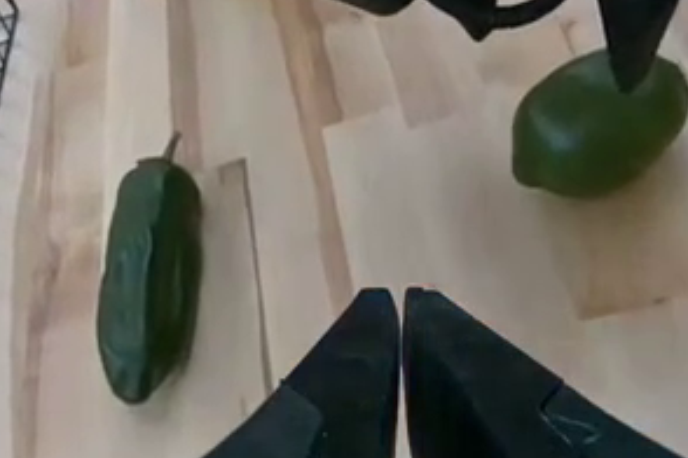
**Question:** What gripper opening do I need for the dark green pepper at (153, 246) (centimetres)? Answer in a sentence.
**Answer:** The estimated width of the dark green pepper at (153, 246) is 4.4 cm.

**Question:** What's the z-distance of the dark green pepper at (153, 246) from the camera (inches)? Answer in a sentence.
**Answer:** In camera coordinates, the dark green pepper at (153, 246) has a depth of 14.0 in.

